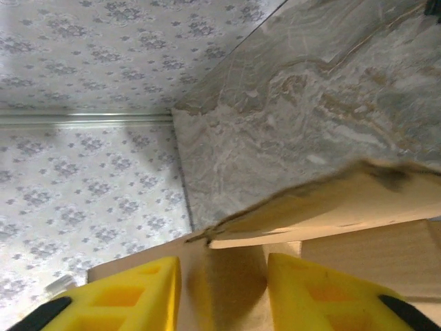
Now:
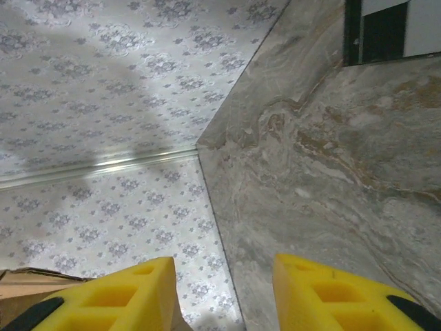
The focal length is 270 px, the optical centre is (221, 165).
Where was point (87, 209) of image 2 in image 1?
[35, 166]
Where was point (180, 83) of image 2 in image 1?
[191, 25]
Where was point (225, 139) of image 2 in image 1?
[216, 103]
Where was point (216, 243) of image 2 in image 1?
[183, 216]
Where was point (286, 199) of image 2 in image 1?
[292, 167]
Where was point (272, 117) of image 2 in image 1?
[289, 79]
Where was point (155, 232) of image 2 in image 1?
[118, 201]
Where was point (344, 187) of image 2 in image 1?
[373, 152]
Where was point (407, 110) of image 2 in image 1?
out of view
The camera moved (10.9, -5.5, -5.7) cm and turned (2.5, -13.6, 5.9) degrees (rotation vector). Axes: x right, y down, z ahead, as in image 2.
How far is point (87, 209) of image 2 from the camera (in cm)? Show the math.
Same point in image 1: (35, 166)
Lens distortion: small
Corrected for the turn = (35, 166) rotated by (-2.5, 13.6, -5.9) degrees = (119, 191)
Parallax in x = 119 − 87 = 32 px
Pixels from centre = 119 − 221 = -102 px
Depth = (focal length × move right − pixels from centre × move ahead) / parallax = (270 × 10.9 − (-102) × (-5.7)) / 32 = (2943 − 581.4) / 32 = 2361.6 / 32 = 73.8 cm
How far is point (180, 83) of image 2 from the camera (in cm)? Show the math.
Same point in image 1: (191, 25)
Lens distortion: small
Corrected for the turn = (191, 25) rotated by (-2.5, 13.6, -5.9) degrees = (242, 41)
Parallax in x = 242 − 180 = 62 px
Pixels from centre = 242 − 221 = 21 px
Depth = (focal length × move right − pixels from centre × move ahead) / parallax = (270 × 10.9 − 21 × (-5.7)) / 62 = (2943 − (-119.7)) / 62 = 3062.7 / 62 = 49.4 cm
